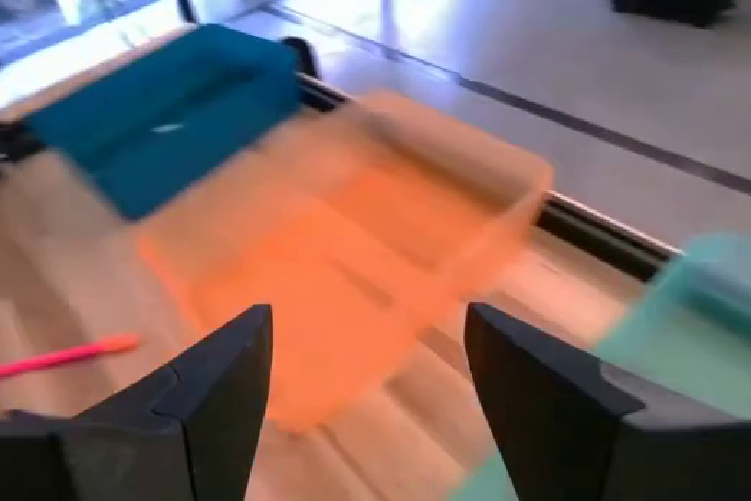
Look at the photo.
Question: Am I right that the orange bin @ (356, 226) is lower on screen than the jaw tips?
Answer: No.

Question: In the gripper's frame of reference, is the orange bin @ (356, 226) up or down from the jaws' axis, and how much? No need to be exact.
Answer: You'd move 7 centimetres down.

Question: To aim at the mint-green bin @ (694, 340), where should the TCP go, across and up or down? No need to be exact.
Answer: Jog 22 centimetres right and 10 centimetres down.

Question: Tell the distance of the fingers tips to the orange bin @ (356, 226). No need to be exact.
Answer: That's about 30 centimetres.

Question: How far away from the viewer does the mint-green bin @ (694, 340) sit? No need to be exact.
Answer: Around 29 centimetres.

